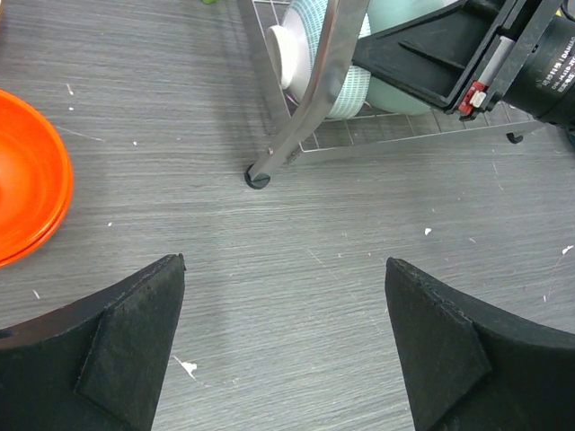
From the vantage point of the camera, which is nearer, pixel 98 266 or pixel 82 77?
pixel 98 266

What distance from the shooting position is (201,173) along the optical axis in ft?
1.125

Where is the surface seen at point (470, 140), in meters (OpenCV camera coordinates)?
(0.230, -0.094, 0.486)

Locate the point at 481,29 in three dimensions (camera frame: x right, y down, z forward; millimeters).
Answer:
(122, -118, 242)

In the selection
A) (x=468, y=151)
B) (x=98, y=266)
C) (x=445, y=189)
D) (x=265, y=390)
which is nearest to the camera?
(x=98, y=266)

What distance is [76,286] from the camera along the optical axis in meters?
0.284

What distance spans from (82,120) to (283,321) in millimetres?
236

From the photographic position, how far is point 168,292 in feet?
0.423

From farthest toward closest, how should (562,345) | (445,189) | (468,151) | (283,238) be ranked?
(468,151)
(445,189)
(283,238)
(562,345)

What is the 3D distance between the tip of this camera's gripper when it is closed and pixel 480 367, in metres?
0.085

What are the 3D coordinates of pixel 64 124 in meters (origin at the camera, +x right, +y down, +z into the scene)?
(-0.179, -0.073, 0.310)

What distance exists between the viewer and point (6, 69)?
30.4 centimetres

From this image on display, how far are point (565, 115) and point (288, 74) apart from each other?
0.187m

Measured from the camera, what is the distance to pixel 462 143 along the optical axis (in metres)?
0.479

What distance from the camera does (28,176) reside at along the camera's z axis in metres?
0.261

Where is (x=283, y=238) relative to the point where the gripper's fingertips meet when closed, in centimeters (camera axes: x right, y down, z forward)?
(-0.2, 0.2, 20.7)

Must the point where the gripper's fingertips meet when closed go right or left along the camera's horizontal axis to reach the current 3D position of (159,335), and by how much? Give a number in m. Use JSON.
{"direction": "left", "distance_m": 0.038}

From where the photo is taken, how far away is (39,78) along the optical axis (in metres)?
0.312

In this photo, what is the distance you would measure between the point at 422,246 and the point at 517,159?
217 millimetres

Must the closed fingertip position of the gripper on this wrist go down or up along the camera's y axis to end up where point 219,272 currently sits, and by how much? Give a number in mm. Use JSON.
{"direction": "down", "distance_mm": 29}

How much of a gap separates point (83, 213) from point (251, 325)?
0.160 meters

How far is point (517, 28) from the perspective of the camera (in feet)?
0.744

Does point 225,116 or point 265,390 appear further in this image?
point 225,116

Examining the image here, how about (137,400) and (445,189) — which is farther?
(445,189)

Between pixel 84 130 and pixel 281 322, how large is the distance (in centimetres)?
22.8

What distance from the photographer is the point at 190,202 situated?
33.3cm

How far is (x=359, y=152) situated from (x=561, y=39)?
204 millimetres
